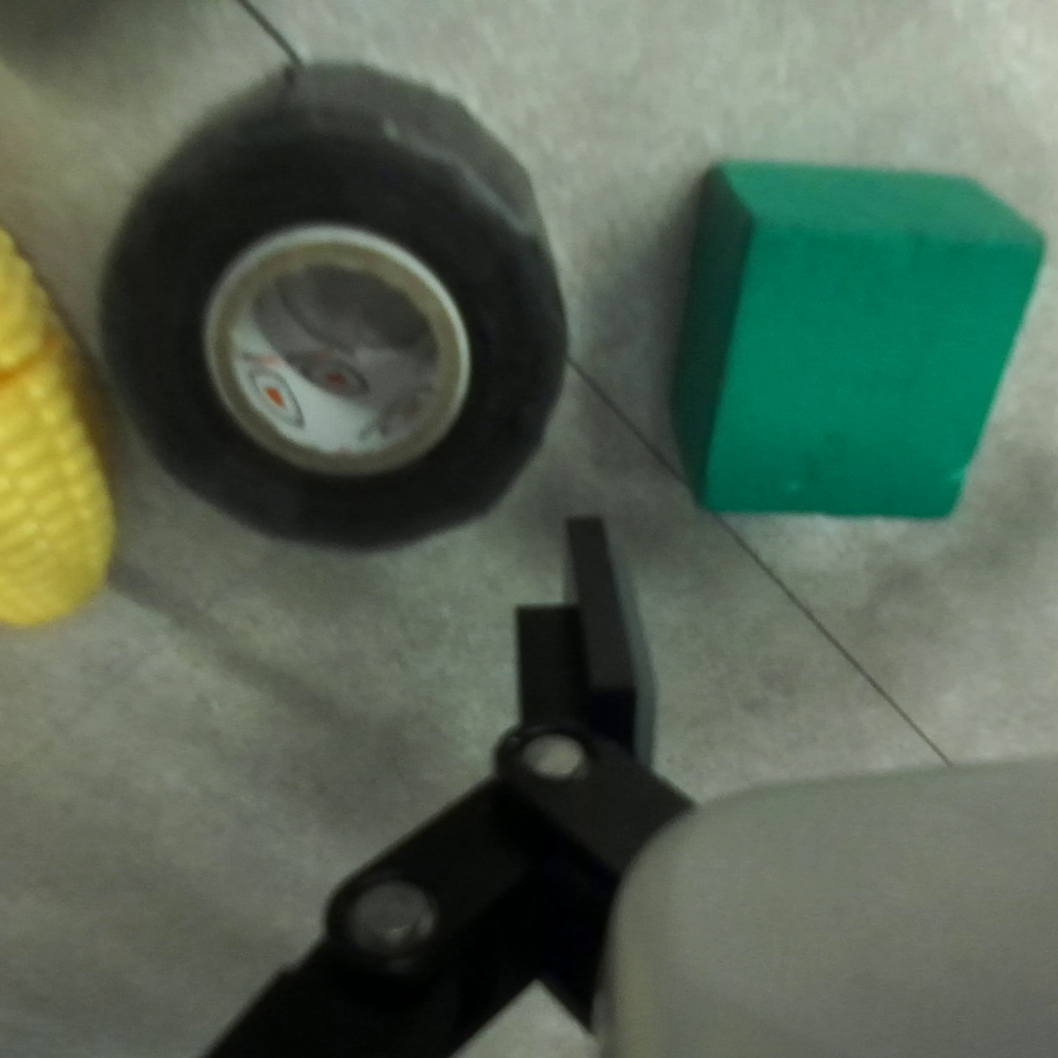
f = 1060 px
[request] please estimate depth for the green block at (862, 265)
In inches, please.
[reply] roughly 4.8 in
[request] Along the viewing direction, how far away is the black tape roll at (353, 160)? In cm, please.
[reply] roughly 11.0 cm
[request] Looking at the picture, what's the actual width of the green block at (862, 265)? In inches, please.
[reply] roughly 1.6 in
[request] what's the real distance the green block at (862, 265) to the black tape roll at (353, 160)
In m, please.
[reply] roughly 0.059 m
